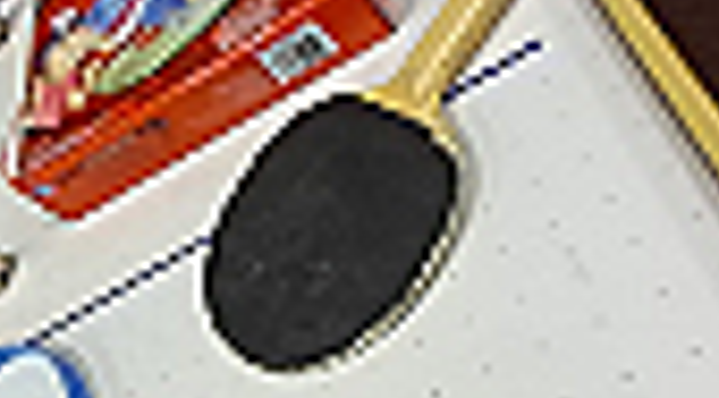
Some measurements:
What's the distance to the spot at x=613, y=38 from the camera position? 37.3 centimetres
What's the distance from my viewpoint to the spot at x=613, y=88? 35.8 centimetres
How far does the black paddle at x=334, y=232 lie from the point of view of this shot? 39.5 centimetres
does the spot at x=190, y=207 sit closer to the lens than the spot at x=300, y=232 does No
what is distance of the spot at x=418, y=300 to the camera 35.6 centimetres
I'm wondering how far the spot at x=528, y=114 is from the black paddle at x=334, y=232. 11.3 centimetres
Length of the straight line joining the spot at x=317, y=334 and the spot at x=613, y=38? 20.0 centimetres
